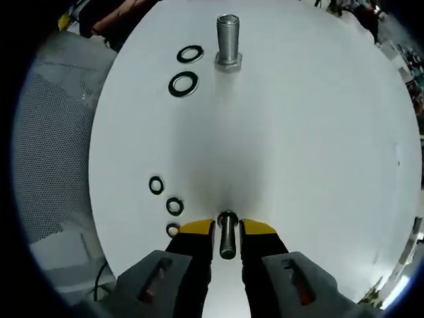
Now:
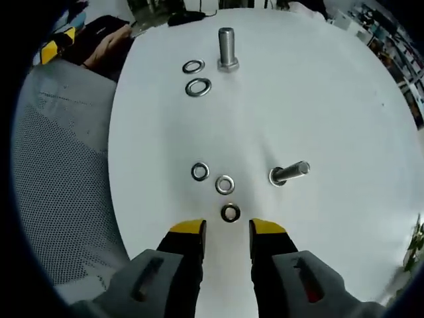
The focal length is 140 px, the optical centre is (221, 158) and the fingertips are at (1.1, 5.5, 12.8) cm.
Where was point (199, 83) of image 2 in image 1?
[185, 80]
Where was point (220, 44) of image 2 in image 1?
[219, 36]
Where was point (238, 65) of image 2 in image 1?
[239, 66]
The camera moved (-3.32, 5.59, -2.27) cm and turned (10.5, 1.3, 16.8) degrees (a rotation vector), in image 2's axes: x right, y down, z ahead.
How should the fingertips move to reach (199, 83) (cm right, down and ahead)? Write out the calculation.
Same point in image 1: (185, 80)
Lens distortion: noticeable, but triangulation still works here
Without the rotation = (185, 80) rotated by (-10.5, -1.3, -16.8) degrees = (168, 123)
Shift in y = 123 - 83 = 40 px
Pixels from centre = 123 - 158 = -35 px
Depth = (focal length * move down - pixels from centre * move ahead) / shift = (140 * 5.59 - (-35) * (-2.27)) / 40 = (782.6 - 79.45) / 40 = 703.15 / 40 = 17.6 cm
Right of the camera: about -3.1 cm
Down from the camera: about -10.5 cm
From the fingertips = (right, down, depth) - fingertips = (-3.1, -10.5, 17.6) - (1.1, 5.5, 12.8) = (-4.2, -16.0, 4.8) cm
Between the fingers? no
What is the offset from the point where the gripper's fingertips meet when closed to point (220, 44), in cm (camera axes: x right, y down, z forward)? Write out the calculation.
Same point in image 1: (219, 36)
Lens distortion: too large to triangulate
Depth: about 13.4 cm
Right of the camera: about -0.1 cm
Down from the camera: about -14.5 cm
From the fingertips = (right, down, depth) - fingertips = (-0.1, -14.5, 13.4) - (1.1, 5.5, 12.8) = (-1.2, -20.0, 0.6) cm
Between the fingers? no
